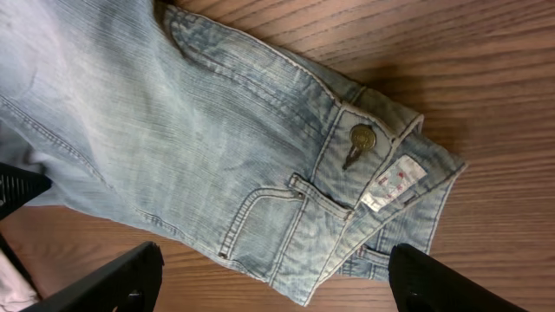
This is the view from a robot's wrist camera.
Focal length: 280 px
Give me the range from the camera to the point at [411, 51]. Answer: 17.9 centimetres
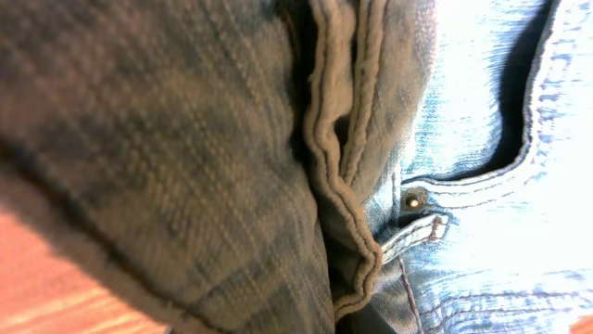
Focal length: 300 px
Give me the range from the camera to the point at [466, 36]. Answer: 11.3 centimetres
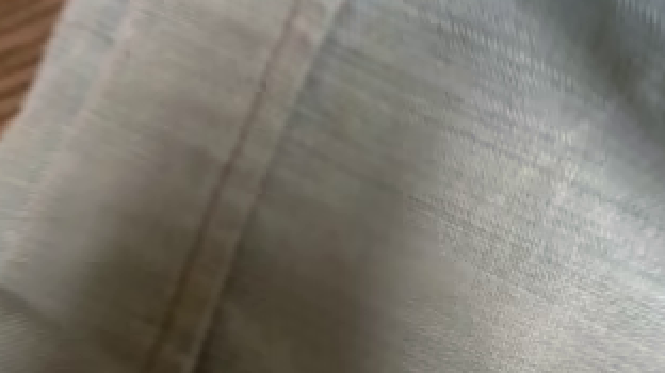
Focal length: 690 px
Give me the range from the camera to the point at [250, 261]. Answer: 12.9 centimetres
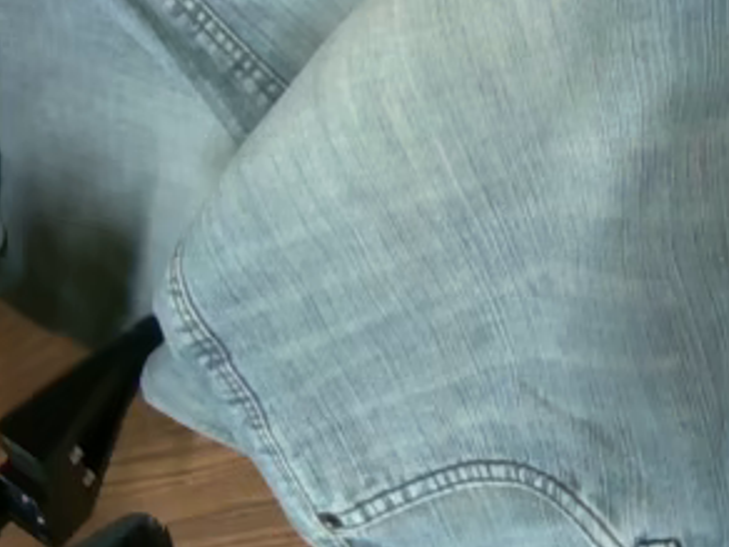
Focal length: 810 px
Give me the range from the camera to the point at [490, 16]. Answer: 22.3 centimetres
